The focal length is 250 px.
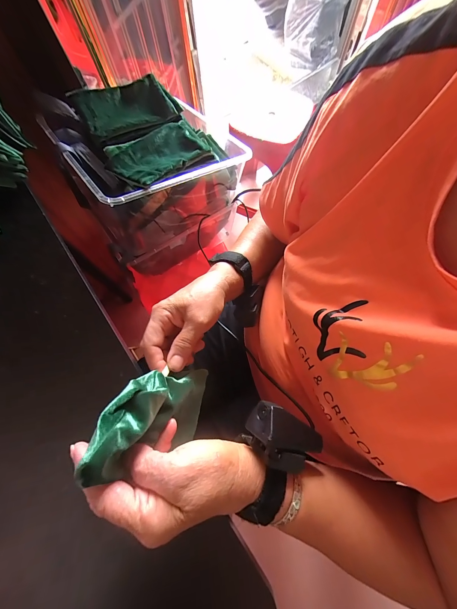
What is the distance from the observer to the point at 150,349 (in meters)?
0.260

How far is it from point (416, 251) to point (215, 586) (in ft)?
1.383

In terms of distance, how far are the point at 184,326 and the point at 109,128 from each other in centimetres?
40.8

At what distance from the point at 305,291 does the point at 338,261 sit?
0.133ft

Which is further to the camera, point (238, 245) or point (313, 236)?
point (238, 245)

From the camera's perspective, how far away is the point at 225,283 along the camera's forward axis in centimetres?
30.9

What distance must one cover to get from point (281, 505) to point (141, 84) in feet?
2.191

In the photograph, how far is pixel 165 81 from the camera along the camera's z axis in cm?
92.8

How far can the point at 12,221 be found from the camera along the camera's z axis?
37.4 cm

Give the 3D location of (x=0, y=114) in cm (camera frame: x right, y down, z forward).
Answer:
(-32.6, -27.1, 35.7)

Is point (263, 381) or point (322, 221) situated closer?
point (322, 221)

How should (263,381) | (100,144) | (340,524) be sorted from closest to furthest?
(340,524)
(263,381)
(100,144)

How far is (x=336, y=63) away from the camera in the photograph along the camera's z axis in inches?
59.24

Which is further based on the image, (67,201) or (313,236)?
(67,201)

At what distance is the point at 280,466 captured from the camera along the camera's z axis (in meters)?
0.197

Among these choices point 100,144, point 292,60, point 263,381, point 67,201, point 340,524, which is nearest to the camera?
point 340,524

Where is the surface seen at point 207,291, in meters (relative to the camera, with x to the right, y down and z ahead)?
(-0.025, -0.016, 0.291)

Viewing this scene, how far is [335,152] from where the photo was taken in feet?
0.661

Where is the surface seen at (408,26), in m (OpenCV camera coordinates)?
(0.109, -0.169, 0.152)

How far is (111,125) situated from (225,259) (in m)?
0.346

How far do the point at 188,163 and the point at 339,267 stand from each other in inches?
13.72

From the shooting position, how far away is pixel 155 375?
23.6 centimetres

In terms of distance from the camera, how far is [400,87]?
6.23 inches
